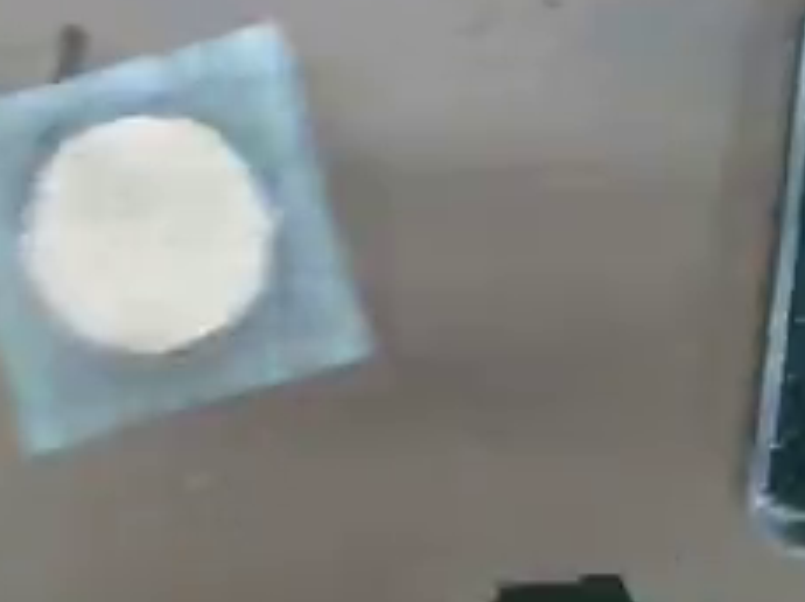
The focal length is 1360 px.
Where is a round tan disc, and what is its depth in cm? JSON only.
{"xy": [148, 229], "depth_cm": 46.4}
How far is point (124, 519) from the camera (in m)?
0.616
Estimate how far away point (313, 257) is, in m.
0.470
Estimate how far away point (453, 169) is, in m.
0.594
